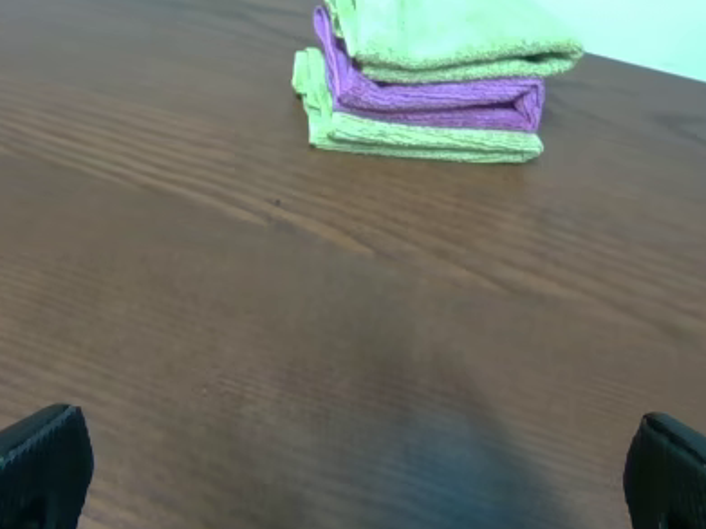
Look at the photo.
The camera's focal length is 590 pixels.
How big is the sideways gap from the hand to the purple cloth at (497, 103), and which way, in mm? 91 mm to the right.
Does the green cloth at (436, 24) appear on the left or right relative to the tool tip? Right.
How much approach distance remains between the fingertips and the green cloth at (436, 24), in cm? 30.0 cm.
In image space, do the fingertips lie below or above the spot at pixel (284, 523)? Above.
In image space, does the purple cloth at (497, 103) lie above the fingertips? Yes.
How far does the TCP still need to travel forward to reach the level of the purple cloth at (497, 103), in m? 0.303 m.
